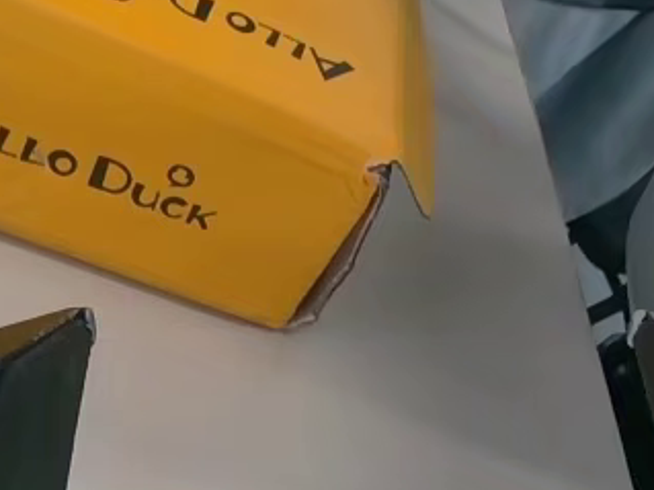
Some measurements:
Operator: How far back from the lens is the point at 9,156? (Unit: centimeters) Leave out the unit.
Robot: 17.0
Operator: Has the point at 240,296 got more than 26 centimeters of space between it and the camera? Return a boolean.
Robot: False
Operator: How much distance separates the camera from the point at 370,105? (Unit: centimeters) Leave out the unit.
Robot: 18.0
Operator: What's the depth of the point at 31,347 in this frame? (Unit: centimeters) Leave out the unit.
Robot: 8.0
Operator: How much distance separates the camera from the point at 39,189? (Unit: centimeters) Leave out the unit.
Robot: 17.5
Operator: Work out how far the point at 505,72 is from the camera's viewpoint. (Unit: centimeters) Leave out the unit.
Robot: 35.3
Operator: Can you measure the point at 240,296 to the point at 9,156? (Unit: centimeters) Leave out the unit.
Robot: 6.1
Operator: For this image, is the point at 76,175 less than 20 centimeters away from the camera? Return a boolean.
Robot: True
